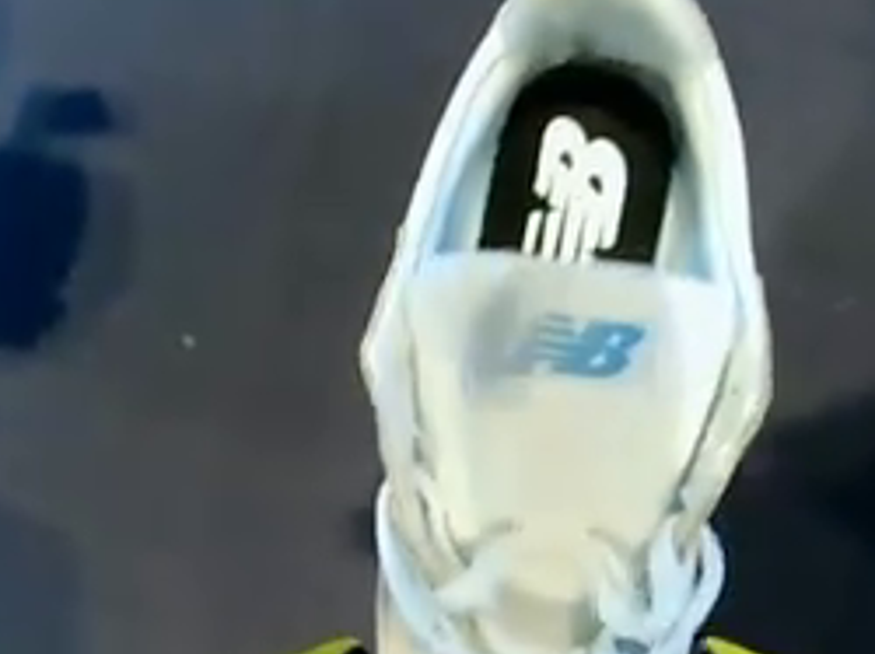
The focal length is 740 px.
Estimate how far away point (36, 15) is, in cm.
31.4
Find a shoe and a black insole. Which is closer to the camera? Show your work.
Shoe: pixel (565, 351), depth ≈ 17.2 cm
Black insole: pixel (589, 148), depth ≈ 19.6 cm
Compare the depths: 17.2 < 19.6
Closer: shoe
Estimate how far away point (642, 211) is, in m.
0.197
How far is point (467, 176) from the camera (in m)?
0.194
